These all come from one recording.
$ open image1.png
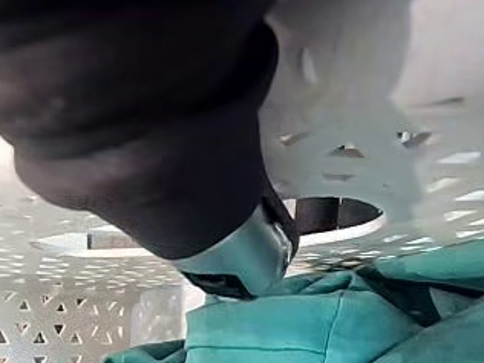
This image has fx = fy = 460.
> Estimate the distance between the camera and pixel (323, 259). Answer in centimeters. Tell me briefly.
Around 15.5 cm.
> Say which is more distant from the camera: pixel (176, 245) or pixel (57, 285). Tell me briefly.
Pixel (57, 285), by depth.
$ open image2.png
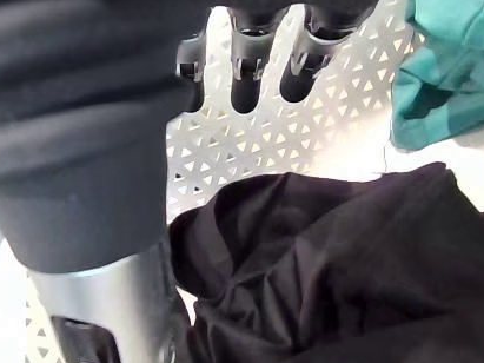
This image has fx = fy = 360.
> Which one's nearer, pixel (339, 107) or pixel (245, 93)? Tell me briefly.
Pixel (245, 93).
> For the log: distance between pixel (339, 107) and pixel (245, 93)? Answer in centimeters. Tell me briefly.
Best guess: 15.5 cm.
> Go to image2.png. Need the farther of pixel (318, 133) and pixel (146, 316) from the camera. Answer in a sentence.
My answer is pixel (318, 133).
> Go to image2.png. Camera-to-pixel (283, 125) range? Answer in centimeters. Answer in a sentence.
The camera is 28.7 cm from pixel (283, 125).
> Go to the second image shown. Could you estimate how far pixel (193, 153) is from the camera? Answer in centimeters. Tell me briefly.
Somewhere near 26.7 cm.
